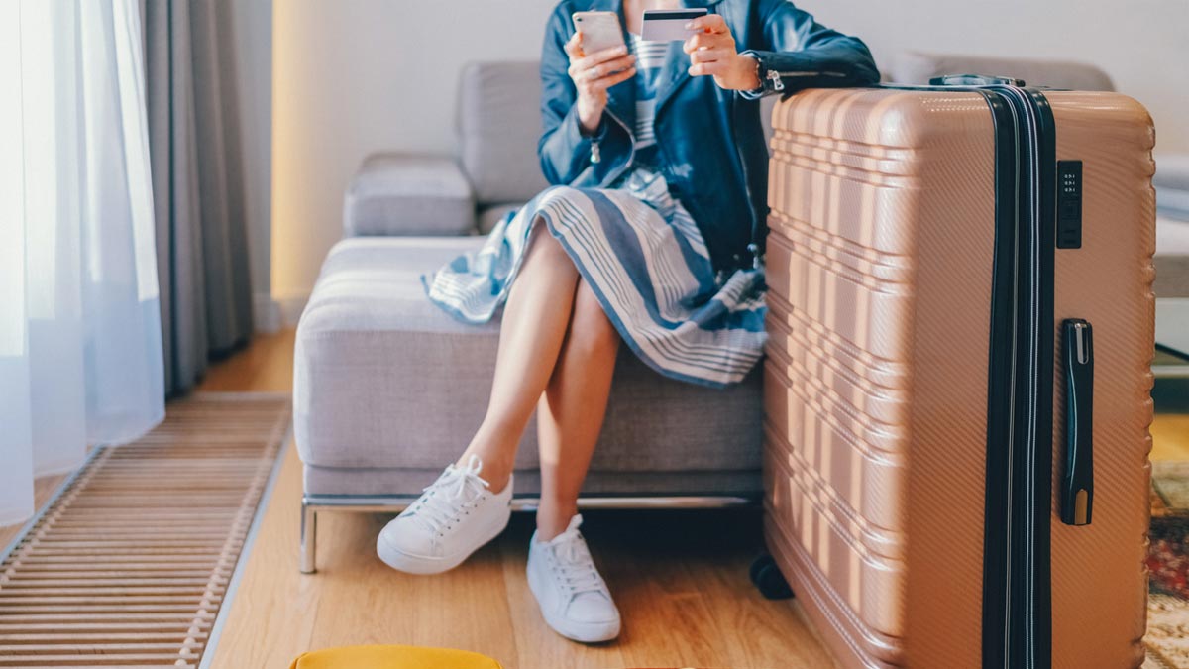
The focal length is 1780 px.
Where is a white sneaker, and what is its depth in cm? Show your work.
Location: (446, 521)
Edge pixels: (385, 563), (510, 479)
Apparent size = √((510 − 385)² + (563 − 479)²) = 151 px
Physical size ≈ 23.0 cm
Depth = focal length × physical size ÷ apparent size = 1780 × 23.0 ÷ 151 = 271.1 cm
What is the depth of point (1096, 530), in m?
2.36
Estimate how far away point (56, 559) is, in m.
3.02
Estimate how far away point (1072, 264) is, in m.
2.30
